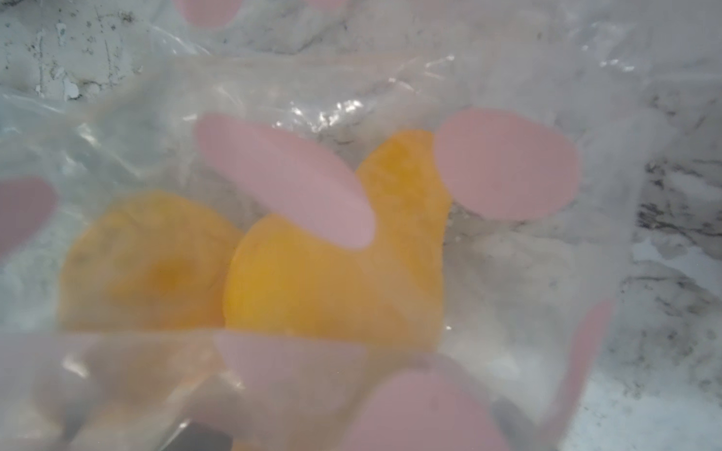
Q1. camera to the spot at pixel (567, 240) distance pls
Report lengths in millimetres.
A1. It's about 123 mm away.

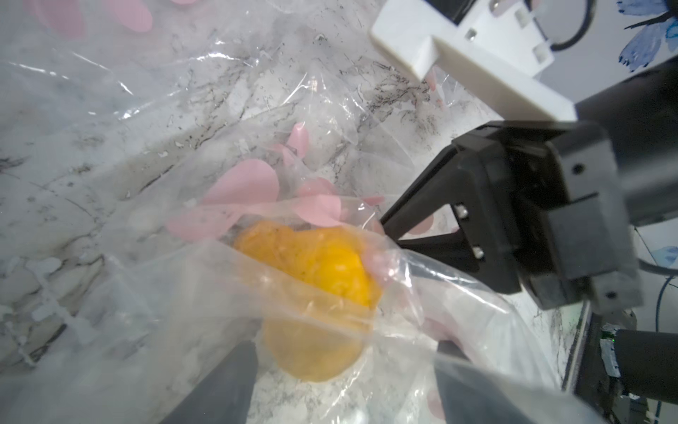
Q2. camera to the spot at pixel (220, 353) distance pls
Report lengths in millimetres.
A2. It's about 127 mm away.

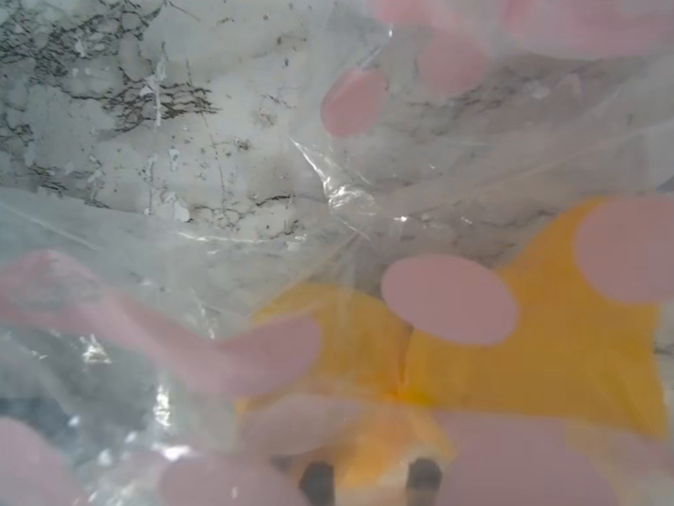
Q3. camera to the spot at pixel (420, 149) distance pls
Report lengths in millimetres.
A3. It's about 172 mm away.

